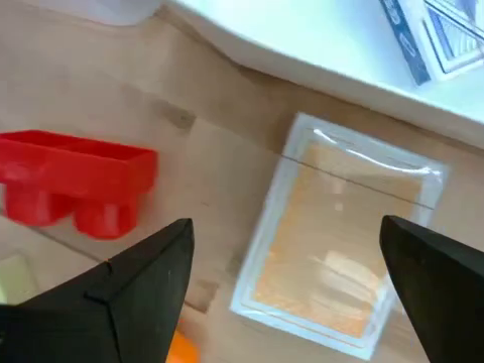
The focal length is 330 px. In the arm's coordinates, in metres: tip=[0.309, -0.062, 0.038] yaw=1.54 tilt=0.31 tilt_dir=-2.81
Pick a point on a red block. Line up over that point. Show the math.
Red block: pixel (70, 182)
Where the gripper would land: (296, 212)
Offset right in the picture: about -0.089 m
Offset up in the picture: about 0.015 m
Picture right, in the arm's axes = (cos(yaw), sin(yaw)) = (cos(1.54), sin(1.54)) = (0.031, 1.000)
Picture up, in the arm's axes = (-sin(yaw), cos(yaw)) = (-1.000, 0.031)
Move = offset right * picture right + offset up * picture up = -0.089 * (0.031, 1.000) + 0.015 * (-1.000, 0.031) = (-0.018, -0.089) m
Target = tip + move = (0.309, -0.062) + (-0.018, -0.089) = (0.291, -0.151) m
Length of the move = sqrt((-0.018)^2 + (-0.089)^2) = 0.091 m
Lined up already (within 0.02 m)? 0.091 >= 0.02, so no
